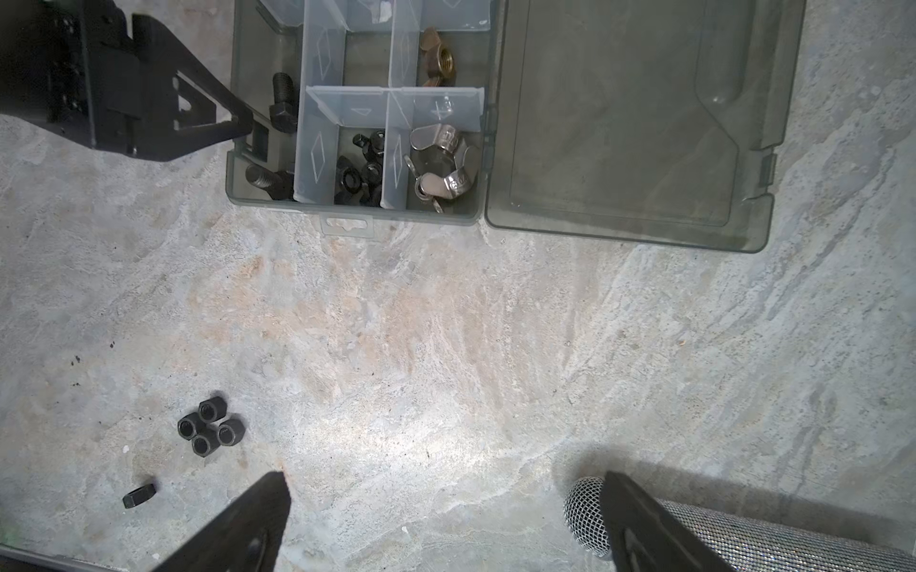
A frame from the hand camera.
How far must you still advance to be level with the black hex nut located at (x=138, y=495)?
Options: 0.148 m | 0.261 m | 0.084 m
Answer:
0.148 m
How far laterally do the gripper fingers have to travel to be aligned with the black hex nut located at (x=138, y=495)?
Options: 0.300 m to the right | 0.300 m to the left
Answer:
0.300 m to the left
